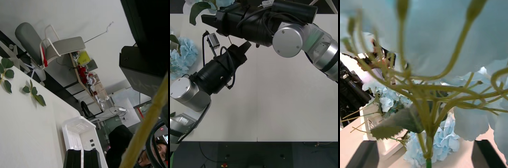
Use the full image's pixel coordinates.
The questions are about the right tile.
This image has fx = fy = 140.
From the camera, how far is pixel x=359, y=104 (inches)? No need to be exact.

40 inches.

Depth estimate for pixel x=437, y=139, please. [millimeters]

422 millimeters.

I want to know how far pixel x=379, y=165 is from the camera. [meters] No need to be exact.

0.52 meters.

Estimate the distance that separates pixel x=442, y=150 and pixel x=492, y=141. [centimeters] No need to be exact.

15 centimeters.

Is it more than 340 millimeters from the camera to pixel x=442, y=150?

Yes.

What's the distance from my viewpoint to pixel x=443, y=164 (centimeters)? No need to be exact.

43 centimeters.

